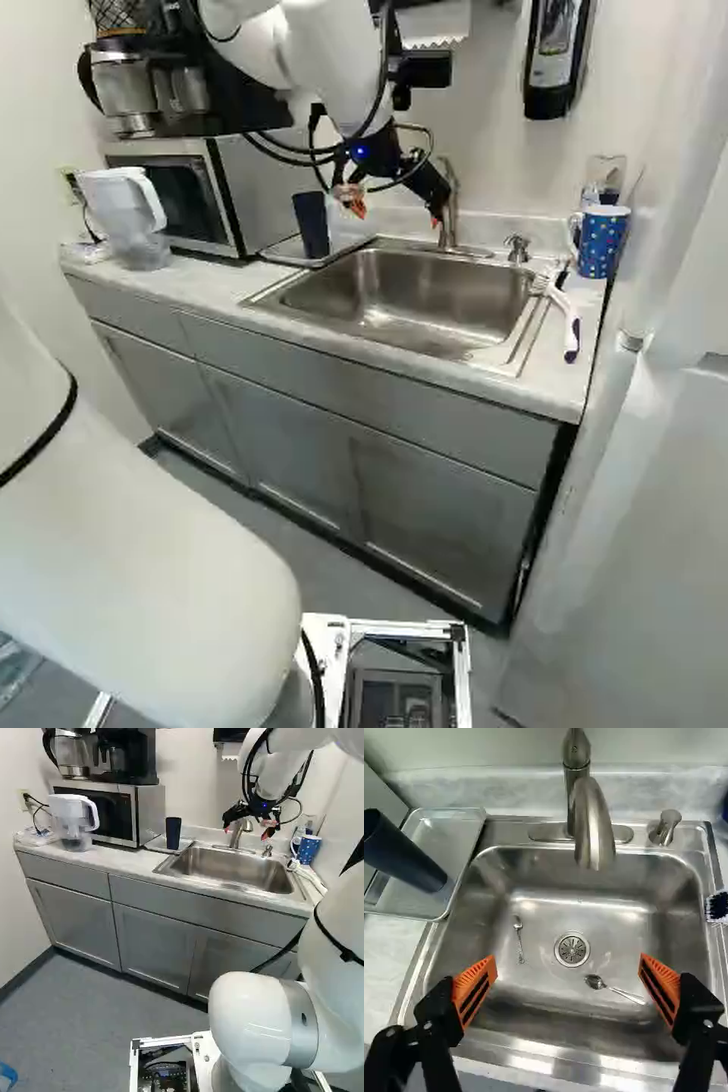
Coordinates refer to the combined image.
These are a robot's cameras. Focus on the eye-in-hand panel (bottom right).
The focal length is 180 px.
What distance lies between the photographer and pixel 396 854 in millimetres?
356

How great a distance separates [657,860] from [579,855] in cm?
29.3

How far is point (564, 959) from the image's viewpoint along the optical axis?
1.837 feet

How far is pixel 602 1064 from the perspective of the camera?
27.2cm

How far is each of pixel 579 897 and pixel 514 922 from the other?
0.763ft

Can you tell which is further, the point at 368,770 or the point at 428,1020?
the point at 368,770

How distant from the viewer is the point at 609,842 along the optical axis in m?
0.207

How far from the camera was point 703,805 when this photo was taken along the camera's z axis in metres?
0.393

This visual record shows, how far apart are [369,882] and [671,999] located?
0.633 meters

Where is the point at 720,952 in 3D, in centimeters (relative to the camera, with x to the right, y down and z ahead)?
(31.9, 7.8, 29.3)

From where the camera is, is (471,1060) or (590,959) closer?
(471,1060)

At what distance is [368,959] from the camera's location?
0.431 meters

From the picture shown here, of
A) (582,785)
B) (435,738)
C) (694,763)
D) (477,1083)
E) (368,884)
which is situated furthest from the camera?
(477,1083)

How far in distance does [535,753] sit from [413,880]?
0.385m

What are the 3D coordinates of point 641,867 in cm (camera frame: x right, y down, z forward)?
(23.9, -10.8, 43.6)

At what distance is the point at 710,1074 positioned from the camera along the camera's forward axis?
0.069m

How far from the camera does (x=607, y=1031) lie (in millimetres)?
375
